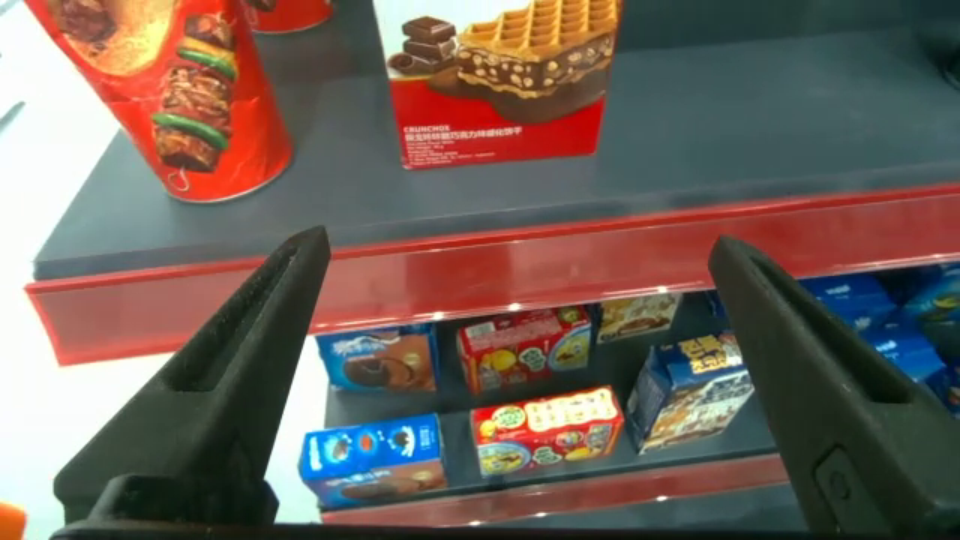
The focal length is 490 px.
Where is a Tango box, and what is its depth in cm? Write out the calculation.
Pixel: (498, 62)
Endpoints: (390, 84), (606, 84)
Apparent size = 606 − 390 = 216 px
Physical size ≈ 9.5 cm
Depth = focal length × physical size ÷ apparent size = 490 × 9.5 ÷ 216 = 21.6 cm
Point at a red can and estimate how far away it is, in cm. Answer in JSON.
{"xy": [161, 53], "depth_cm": 19.0}
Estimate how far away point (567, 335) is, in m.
0.550
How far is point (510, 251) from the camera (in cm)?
22.1
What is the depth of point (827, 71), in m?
0.290
